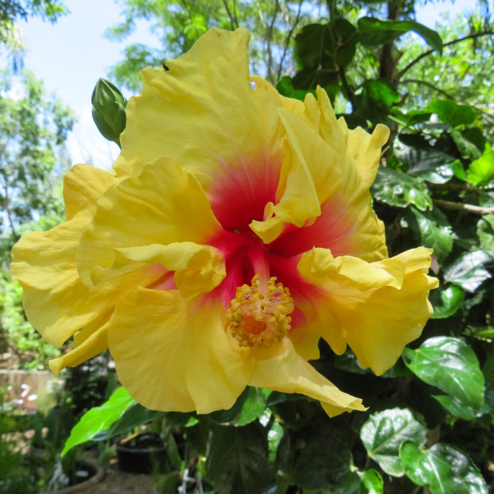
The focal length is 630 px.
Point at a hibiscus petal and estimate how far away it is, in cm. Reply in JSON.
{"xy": [204, 113], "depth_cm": 21.7}
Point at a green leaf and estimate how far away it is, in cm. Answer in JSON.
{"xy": [441, 469], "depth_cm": 32.7}
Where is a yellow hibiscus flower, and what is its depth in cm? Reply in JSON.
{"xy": [225, 245], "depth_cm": 23.3}
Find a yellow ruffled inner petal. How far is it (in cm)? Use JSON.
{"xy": [176, 353], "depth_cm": 21.8}
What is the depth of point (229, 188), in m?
0.23
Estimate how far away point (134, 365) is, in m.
0.21
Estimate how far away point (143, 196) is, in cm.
20.5
